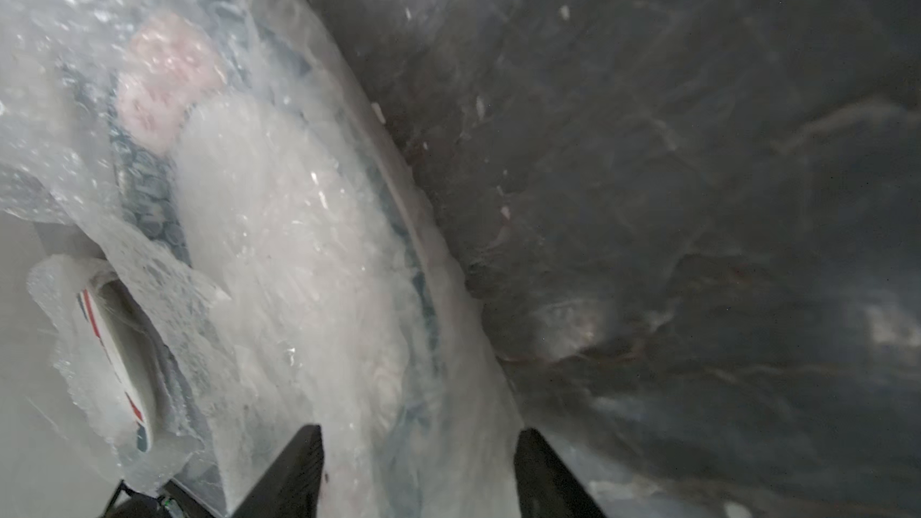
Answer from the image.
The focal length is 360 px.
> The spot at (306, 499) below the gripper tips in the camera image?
yes
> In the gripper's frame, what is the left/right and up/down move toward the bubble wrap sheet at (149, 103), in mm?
97 millimeters left and 71 millimeters up
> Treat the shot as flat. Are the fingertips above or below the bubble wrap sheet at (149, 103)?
below
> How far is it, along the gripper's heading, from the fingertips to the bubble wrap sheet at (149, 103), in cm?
6.7 centimeters
